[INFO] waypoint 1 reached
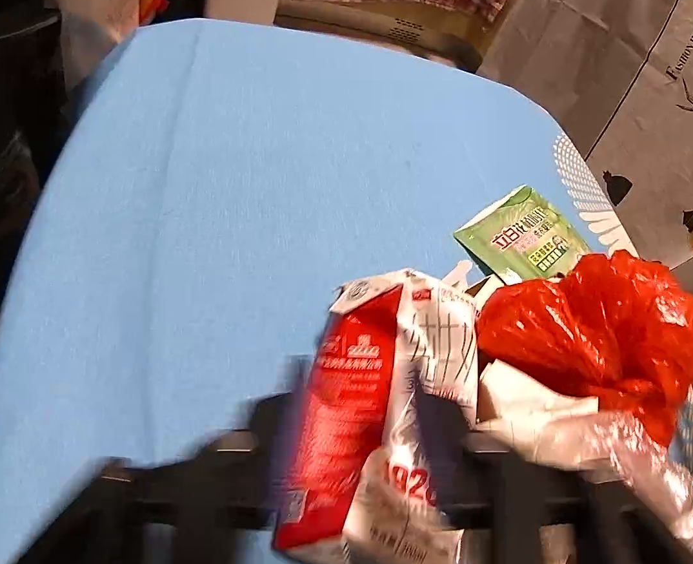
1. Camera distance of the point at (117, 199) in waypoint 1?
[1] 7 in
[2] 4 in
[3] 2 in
1
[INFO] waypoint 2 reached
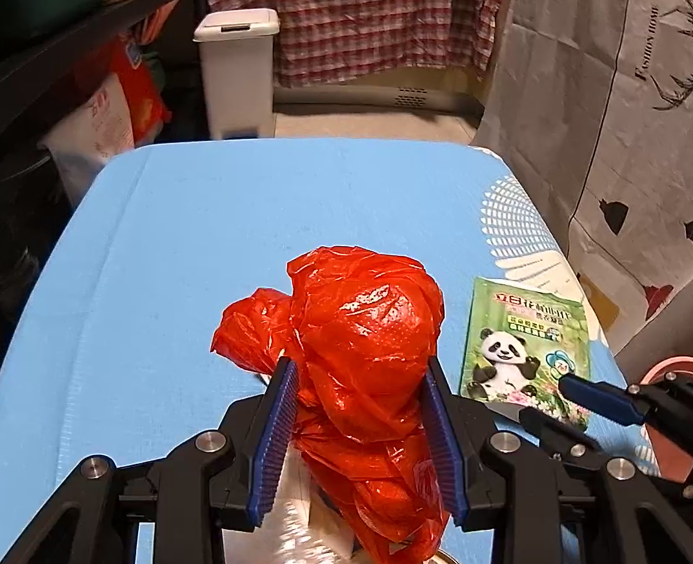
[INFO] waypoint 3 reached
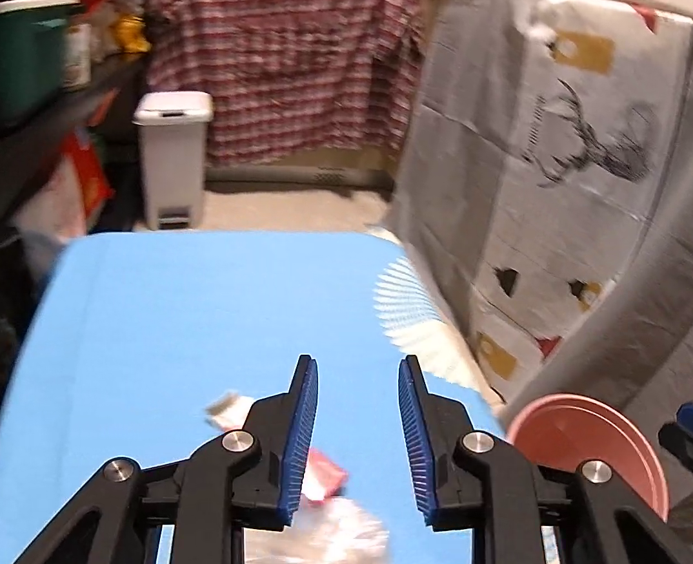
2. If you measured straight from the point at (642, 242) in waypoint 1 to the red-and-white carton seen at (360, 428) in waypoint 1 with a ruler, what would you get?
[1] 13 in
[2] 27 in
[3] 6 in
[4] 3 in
2
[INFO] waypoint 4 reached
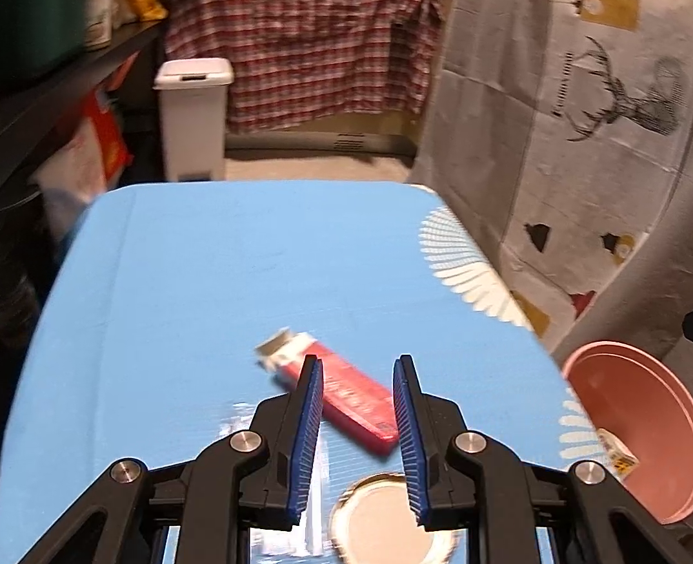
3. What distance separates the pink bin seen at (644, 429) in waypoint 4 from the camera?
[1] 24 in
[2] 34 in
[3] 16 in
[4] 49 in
3
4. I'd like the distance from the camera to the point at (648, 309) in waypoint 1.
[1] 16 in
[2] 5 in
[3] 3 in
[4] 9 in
2
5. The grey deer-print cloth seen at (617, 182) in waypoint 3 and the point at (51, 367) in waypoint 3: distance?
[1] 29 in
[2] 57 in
1
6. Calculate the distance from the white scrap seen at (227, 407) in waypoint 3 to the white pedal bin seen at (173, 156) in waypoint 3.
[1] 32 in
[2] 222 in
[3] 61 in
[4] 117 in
1
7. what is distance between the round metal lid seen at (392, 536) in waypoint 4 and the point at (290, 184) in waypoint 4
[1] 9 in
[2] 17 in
2
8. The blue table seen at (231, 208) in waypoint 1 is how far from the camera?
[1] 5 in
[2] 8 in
2
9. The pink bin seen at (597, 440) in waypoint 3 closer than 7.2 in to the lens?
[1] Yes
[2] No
2
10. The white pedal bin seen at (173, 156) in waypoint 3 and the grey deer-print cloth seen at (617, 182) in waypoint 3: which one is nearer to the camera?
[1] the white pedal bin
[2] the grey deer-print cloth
2
